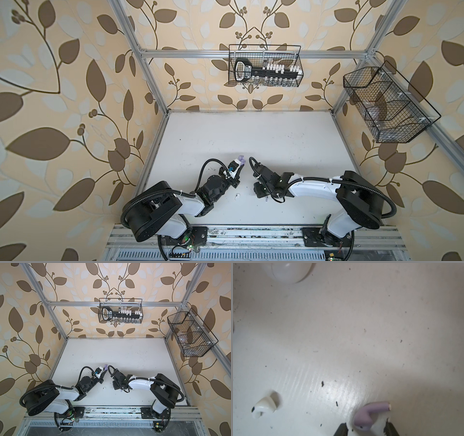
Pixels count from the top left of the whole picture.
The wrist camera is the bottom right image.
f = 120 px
What's the fingertip-to-target distance if the target is the lavender earbud near x=366, y=415?
About 1.0 centimetres straight-line.
What lateral offset separates the white earbud near x=265, y=406 from the gripper's fingertips?
Just about 9.1 centimetres left.
Please report the left/right offset of the round white case near x=287, y=268 from the gripper.
Should be 5.9 centimetres left.
How far is it, along the gripper's heading, from the fingertips to the white earbud near x=265, y=406?
1.9 centimetres.
From the wrist camera's point of view, how high or low is the white earbud near x=265, y=406 relative to the gripper's aim?
Offset is 0.5 centimetres up.
How far in front of the tool tip does the round white case near x=287, y=268 sit along the gripper's axis, ignoring sideways offset?
5.2 centimetres more.
